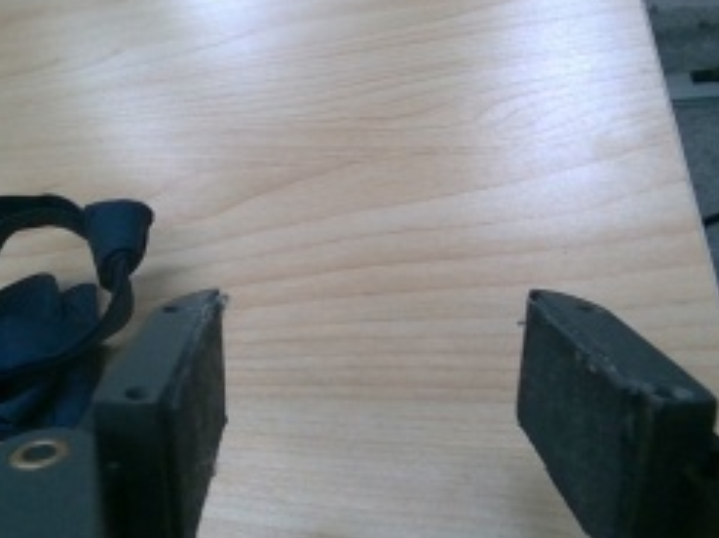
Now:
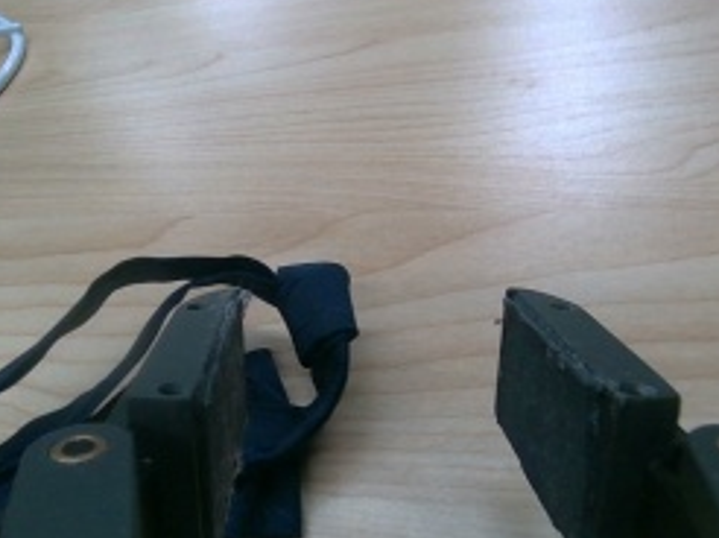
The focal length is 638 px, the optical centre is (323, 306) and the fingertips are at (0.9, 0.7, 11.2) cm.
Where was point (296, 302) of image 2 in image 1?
[92, 230]
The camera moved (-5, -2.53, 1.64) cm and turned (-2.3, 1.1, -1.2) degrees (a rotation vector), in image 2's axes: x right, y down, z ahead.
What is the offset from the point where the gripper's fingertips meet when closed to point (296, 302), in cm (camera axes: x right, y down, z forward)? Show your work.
Match in image 1: (92, 230)
Lens distortion: small
Corrected for the turn = (92, 230) rotated by (2.3, -1.1, 1.2) degrees = (79, 198)
Parallax in x = 79 - 296 = -217 px
Pixels from centre = 79 - 323 = -244 px
Depth = (focal length * move right - pixels from centre * move ahead) / parallax = (638 * (-5) - (-244) * 1.64) / (-217) = (-3190 - (-400.16)) / (-217) = -2789.84 / (-217) = 12.9 cm
Right of the camera = (x - centre x) * depth / focal length = (296 - 323) * 12.9 / 638 = -0.5 cm
Down from the camera = (y - centre y) * depth / focal length = (302 - 306) * 12.9 / 638 = -0.1 cm
From the fingertips = (right, down, depth) - fingertips = (-0.5, -0.1, 12.9) - (0.9, 0.7, 11.2) = (-1.4, -0.8, 1.7) cm
Between the fingers? no
